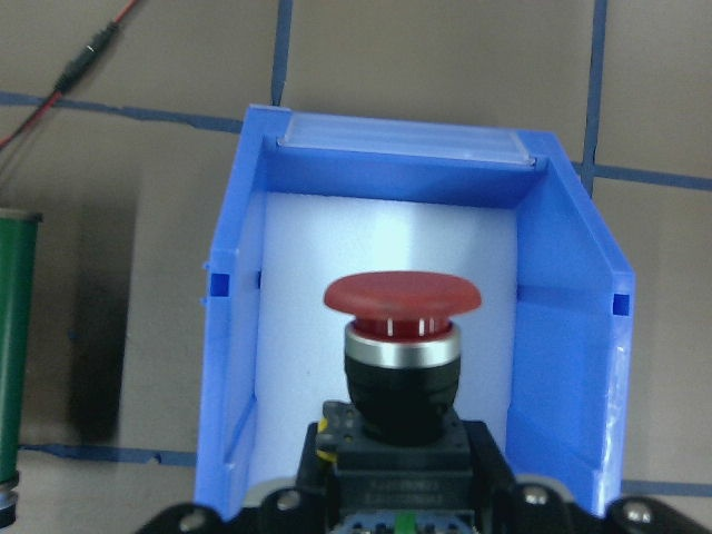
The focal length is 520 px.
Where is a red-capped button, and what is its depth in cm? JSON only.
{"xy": [396, 305], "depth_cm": 13.4}
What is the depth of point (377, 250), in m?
0.349
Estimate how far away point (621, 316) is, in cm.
25.1
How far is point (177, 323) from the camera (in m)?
0.365
